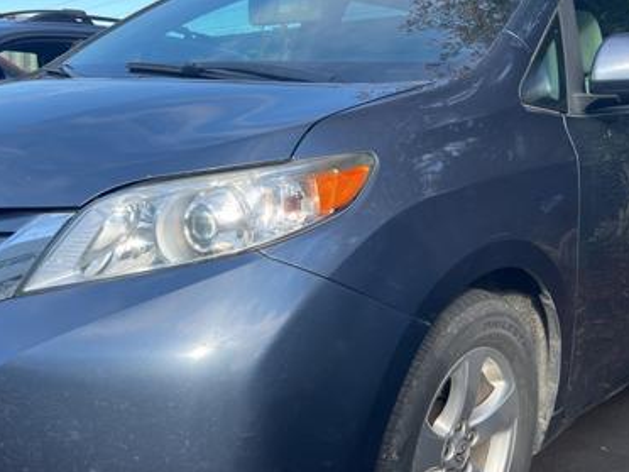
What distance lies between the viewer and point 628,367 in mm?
2769

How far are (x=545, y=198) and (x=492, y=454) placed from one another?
646mm

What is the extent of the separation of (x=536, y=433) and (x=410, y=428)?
2.45ft

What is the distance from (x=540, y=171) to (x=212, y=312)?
997 mm

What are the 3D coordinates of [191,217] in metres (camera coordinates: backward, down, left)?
(-1.59, -0.03, 0.23)

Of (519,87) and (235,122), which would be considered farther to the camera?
(519,87)

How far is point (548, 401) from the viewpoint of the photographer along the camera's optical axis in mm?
2361

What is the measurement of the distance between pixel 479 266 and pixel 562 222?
0.40m

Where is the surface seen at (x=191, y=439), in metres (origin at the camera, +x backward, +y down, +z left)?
(-1.47, 0.35, 0.21)

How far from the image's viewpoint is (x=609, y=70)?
2.31 m

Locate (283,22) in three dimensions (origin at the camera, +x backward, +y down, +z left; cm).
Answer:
(-267, -65, 10)

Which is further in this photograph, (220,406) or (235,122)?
(235,122)

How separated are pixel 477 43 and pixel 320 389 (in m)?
1.09

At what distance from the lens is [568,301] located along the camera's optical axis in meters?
2.26

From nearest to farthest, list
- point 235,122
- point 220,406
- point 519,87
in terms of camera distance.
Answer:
point 220,406 → point 235,122 → point 519,87

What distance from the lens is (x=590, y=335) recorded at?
2.42m

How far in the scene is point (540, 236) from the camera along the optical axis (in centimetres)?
208

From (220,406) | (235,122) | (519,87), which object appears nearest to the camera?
(220,406)

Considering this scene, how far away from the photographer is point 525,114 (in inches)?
84.5

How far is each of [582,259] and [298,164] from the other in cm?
98

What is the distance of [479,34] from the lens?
2.24 metres

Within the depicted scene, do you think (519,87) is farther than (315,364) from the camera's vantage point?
Yes

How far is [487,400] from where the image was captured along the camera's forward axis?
2120 mm
